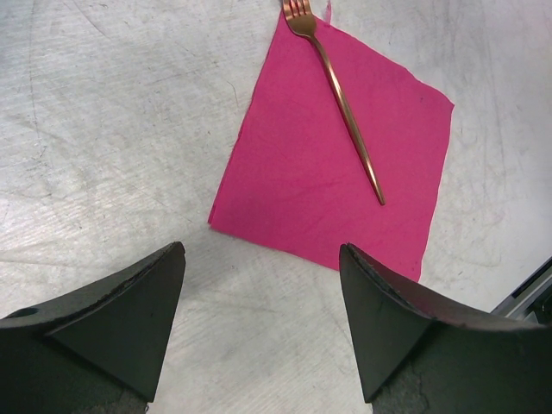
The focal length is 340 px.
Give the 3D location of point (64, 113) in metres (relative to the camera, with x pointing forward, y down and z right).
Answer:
(0.212, -0.061, -0.132)

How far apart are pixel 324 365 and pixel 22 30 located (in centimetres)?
31.0

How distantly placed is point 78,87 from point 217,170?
4.06 inches

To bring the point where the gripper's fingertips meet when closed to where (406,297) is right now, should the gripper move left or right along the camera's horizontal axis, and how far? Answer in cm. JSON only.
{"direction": "right", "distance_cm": 3.9}

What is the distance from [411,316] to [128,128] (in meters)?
0.213

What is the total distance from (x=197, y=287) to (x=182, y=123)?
11.6cm

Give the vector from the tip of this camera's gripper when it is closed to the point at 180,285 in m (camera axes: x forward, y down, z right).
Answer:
(-0.006, 0.014, -0.035)

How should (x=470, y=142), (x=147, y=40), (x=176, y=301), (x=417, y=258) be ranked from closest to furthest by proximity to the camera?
(x=176, y=301)
(x=147, y=40)
(x=417, y=258)
(x=470, y=142)

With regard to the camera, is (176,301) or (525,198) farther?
(525,198)

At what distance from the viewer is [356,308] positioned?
12.0 cm

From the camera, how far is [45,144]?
20.6cm

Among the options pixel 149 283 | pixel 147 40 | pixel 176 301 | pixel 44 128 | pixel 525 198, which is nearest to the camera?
pixel 149 283

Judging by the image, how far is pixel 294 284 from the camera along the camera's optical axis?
26.3cm

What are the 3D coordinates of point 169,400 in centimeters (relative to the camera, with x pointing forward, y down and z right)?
(22.3, 12.6, -6.9)

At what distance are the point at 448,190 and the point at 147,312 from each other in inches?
12.46

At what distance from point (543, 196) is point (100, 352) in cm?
48.1

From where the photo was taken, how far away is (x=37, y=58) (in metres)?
0.208

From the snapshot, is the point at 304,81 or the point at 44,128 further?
the point at 304,81

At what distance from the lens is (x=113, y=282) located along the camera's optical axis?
0.097 meters

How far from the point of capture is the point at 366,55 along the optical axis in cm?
30.6

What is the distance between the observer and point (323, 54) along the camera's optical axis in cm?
28.3

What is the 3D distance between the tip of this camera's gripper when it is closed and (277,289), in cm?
11.7

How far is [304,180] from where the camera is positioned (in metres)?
0.272

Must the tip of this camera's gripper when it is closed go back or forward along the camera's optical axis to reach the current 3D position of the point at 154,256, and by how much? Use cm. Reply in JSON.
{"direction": "back", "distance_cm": 2.6}

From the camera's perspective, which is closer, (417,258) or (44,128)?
(44,128)

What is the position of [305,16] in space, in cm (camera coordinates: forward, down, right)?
(28.0, -16.1, 2.6)

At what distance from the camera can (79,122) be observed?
0.215 metres
